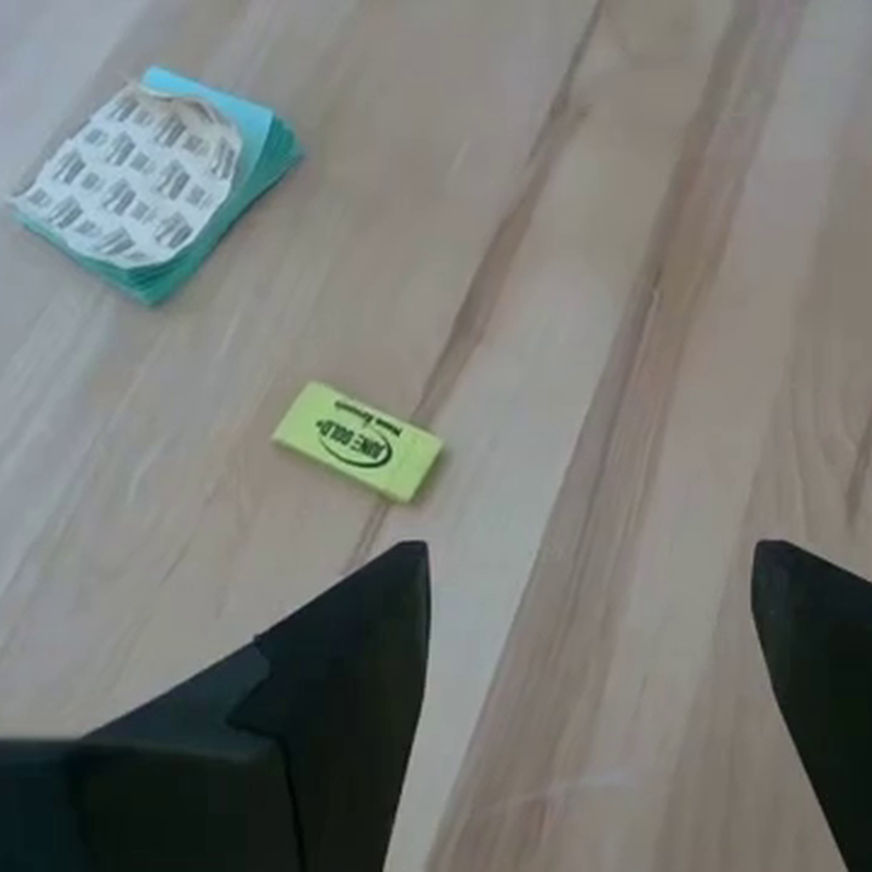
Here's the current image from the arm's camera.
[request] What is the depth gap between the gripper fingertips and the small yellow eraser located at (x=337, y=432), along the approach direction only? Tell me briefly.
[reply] About 11.0 cm, forward only.
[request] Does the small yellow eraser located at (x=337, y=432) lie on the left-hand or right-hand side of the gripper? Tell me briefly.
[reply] Looks like left.
